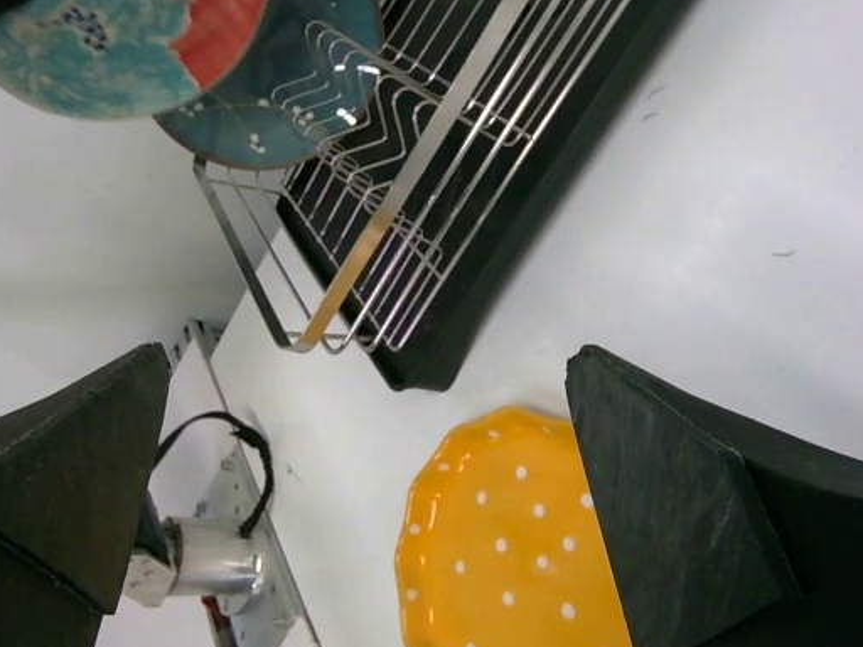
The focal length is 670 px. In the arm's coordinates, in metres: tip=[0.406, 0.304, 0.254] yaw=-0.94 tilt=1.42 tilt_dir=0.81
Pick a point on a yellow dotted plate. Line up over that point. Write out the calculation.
Yellow dotted plate: pixel (504, 570)
Where the gripper would land: (807, 480)
Offset right in the image ≈ -0.177 m
Offset up in the image ≈ -0.030 m
Image right, in the arm's axes = (cos(yaw), sin(yaw)) = (cos(-0.94), sin(-0.94)) = (0.590, -0.808)
Image up, in the arm's axes = (-sin(yaw), cos(yaw)) = (0.808, 0.590)
Move = offset right × image right + offset up × image up = -0.177 × (0.590, -0.808) + (-0.030) × (0.808, 0.590) = (-0.129, 0.125) m
Goal = tip + move = (0.406, 0.304) + (-0.129, 0.125) = (0.277, 0.429) m
Length of the move = √((-0.129)² + 0.125²) = 0.180 m
Lined up before moving (within 0.02 m)? 0.180 ≥ 0.02, so no
